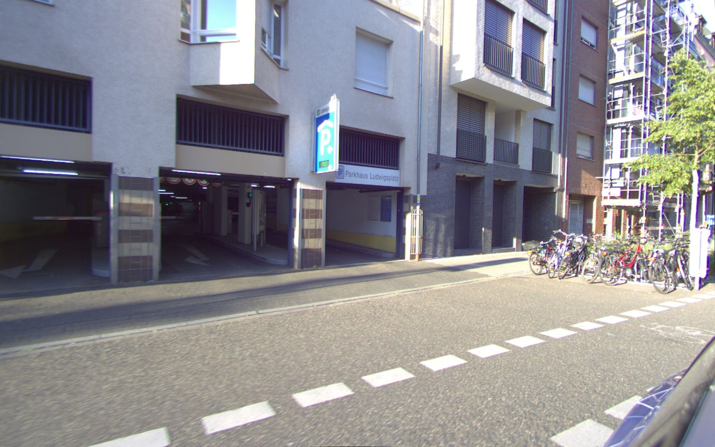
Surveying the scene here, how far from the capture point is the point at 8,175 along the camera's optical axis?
42.7 feet

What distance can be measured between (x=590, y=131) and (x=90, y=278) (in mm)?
21769

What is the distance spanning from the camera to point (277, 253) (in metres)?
11.0

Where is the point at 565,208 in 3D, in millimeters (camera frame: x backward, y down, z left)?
(-17663, -508, -10190)

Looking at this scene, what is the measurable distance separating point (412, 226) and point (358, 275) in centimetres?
364

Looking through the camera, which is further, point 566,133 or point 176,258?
point 566,133

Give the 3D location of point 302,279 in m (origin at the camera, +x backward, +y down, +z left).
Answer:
(-8.10, 1.26, 1.09)

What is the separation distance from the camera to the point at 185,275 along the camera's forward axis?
810cm

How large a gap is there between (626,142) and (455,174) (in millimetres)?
13881

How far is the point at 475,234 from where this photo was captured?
14.5 meters

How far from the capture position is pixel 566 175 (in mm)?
17637

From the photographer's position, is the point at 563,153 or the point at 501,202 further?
the point at 563,153

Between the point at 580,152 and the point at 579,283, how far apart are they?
514 inches

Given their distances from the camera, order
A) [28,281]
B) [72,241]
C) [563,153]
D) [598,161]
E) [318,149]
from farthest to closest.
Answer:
[598,161] → [563,153] → [72,241] → [318,149] → [28,281]

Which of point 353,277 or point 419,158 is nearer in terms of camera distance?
point 353,277

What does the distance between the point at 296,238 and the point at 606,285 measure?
7278mm

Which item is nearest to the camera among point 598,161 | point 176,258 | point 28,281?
point 28,281

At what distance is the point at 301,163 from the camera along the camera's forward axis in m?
9.44

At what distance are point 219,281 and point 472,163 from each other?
9798 millimetres

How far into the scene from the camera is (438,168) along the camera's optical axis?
12391 millimetres

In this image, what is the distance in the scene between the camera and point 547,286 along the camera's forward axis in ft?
26.2

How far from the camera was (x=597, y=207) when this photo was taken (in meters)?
19.9

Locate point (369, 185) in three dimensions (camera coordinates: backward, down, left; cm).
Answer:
(-1137, -100, -54)
